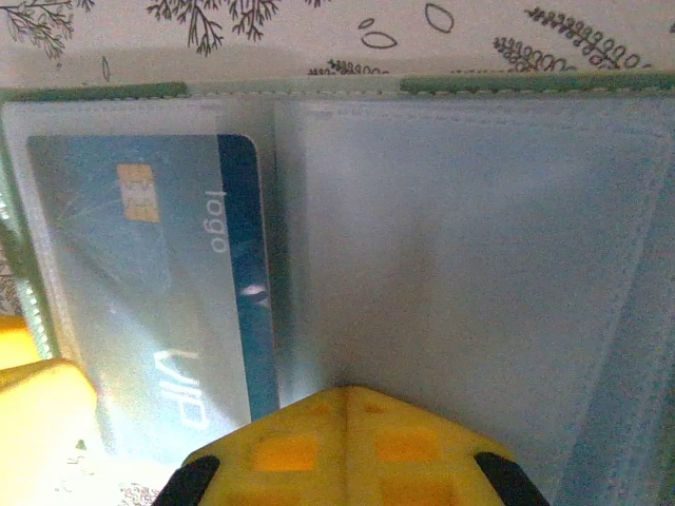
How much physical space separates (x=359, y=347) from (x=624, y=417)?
0.05m

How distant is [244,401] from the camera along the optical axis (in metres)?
0.09

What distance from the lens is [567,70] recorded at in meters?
0.06

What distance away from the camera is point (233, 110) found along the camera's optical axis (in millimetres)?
70

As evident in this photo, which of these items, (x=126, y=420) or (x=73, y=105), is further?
(x=126, y=420)

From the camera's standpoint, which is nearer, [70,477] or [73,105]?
[73,105]

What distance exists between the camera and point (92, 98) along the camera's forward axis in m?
0.10

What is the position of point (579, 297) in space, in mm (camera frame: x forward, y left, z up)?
(65, -38, -7)

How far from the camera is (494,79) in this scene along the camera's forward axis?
6.5 cm

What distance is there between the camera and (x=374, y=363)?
83 mm

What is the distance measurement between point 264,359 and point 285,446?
0.067 ft

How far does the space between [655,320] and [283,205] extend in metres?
0.07

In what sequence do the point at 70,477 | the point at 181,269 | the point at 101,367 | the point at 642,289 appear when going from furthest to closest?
the point at 70,477 > the point at 101,367 > the point at 181,269 > the point at 642,289

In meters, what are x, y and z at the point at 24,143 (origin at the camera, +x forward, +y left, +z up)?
(0.087, 0.068, 0.023)

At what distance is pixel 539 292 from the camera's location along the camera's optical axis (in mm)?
67

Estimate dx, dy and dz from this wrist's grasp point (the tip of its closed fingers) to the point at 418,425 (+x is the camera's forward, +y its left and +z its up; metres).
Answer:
(-0.021, -0.012, 0.005)

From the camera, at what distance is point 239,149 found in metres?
0.07

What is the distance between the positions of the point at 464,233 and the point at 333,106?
1.20 inches

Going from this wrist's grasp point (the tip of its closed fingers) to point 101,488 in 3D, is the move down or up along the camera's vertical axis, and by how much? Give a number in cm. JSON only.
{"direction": "down", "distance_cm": 5.8}

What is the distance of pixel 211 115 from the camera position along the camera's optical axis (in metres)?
0.07

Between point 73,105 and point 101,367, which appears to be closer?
point 73,105

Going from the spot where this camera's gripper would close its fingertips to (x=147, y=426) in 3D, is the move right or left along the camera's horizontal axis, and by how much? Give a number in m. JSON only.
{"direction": "left", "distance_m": 0.052}

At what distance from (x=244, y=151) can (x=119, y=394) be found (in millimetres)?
76

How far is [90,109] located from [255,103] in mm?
34

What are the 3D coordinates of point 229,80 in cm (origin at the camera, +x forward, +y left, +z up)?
(8.2, 2.2, 3.5)

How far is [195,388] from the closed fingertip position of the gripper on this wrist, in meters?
0.04

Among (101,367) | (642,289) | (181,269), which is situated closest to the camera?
(642,289)
